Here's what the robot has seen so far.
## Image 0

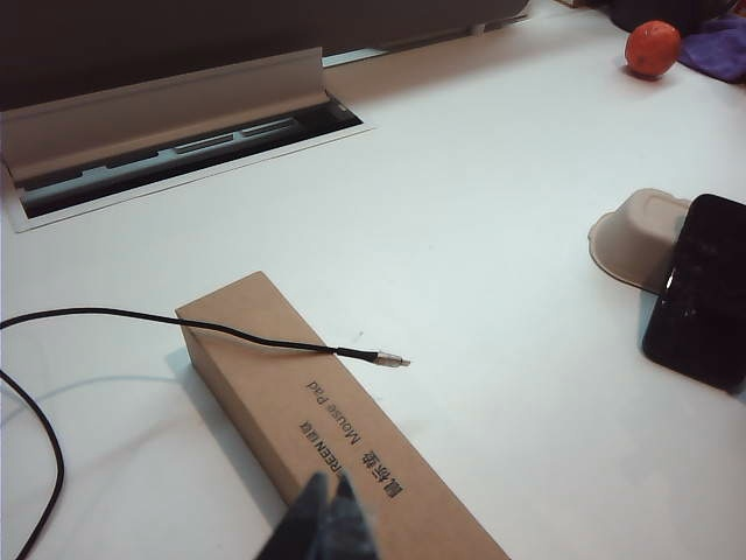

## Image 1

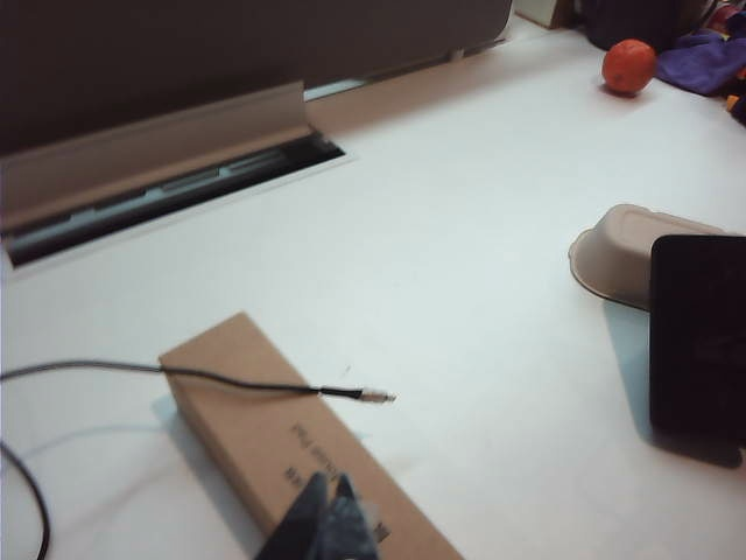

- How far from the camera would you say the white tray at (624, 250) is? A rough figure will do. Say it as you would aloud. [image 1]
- Four hundred ninety-nine millimetres.
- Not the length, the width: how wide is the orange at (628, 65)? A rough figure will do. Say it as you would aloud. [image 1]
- Seventy-eight millimetres.
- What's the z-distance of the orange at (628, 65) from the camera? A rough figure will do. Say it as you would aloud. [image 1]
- Eight hundred four millimetres.
